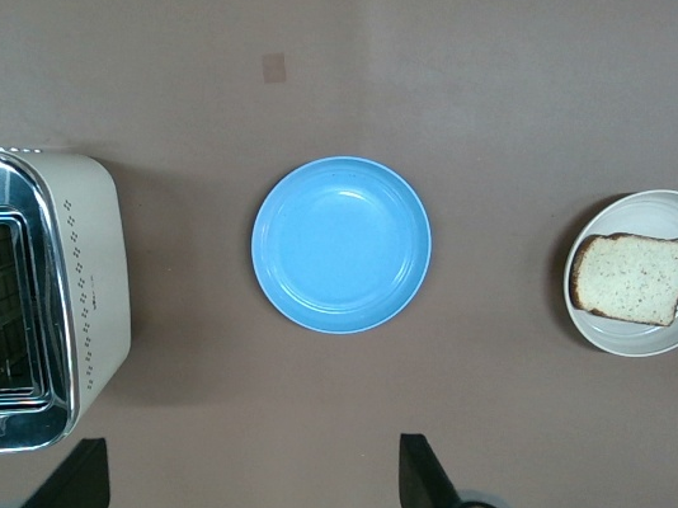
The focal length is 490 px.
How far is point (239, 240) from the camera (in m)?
0.560
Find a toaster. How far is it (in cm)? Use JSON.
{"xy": [26, 220], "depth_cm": 36.9}
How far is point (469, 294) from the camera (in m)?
0.583
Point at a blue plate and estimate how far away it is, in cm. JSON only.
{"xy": [342, 230], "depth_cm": 55.6}
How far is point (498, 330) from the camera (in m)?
0.593
